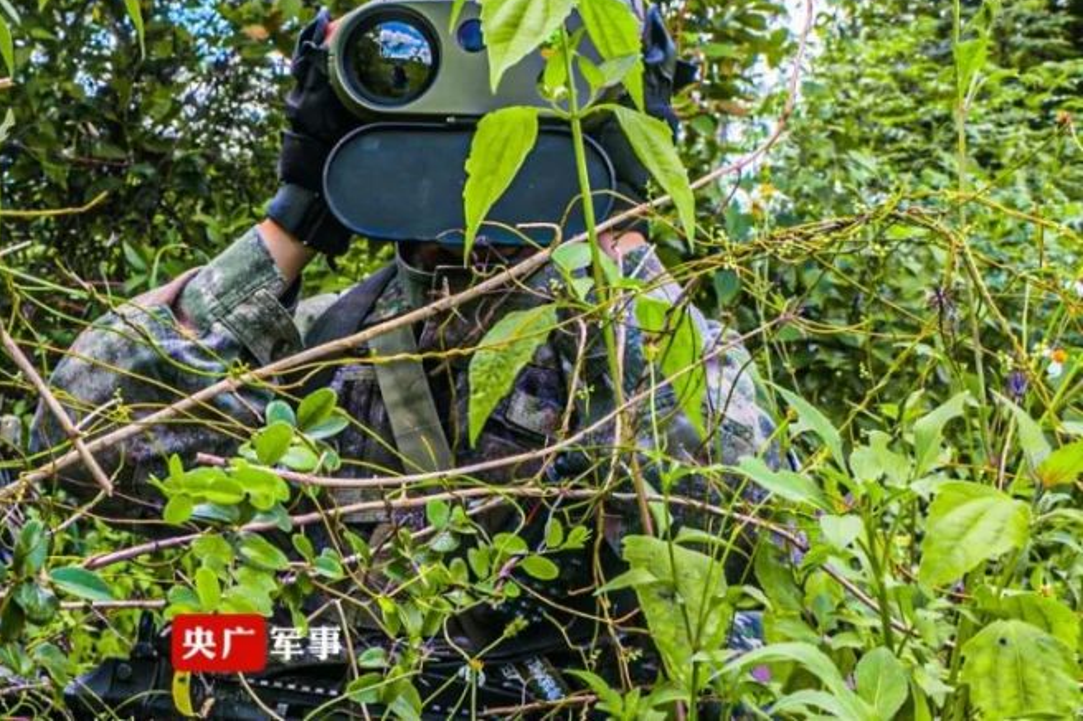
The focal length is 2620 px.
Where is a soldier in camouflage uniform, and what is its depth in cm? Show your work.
Location: (420, 274)
Edges: (89, 327), (750, 360)
Apparent size = √((750 − 89)² + (360 − 327)²) = 662 px
Physical size ≈ 50.7 cm
Distance = focal length × physical size ÷ apparent size = 2620 × 50.7 ÷ 662 = 200.7 cm
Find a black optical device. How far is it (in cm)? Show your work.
Location: (438, 131)
Edges: (329, 48), (583, 226)
Apparent size = √((583 − 329)² + (226 − 48)²) = 310 px
Physical size ≈ 21.9 cm
Distance = focal length × physical size ÷ apparent size = 2620 × 21.9 ÷ 310 = 185.1 cm
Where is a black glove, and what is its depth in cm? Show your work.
Location: (311, 147)
Edges: (311, 246), (324, 9)
Apparent size = √((324 − 311)² + (246 − 9)²) = 237 px
Physical size ≈ 18.9 cm
Distance = focal length × physical size ÷ apparent size = 2620 × 18.9 ÷ 237 = 208.9 cm
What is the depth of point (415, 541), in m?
1.51
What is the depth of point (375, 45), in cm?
186.7
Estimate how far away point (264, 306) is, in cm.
207.0
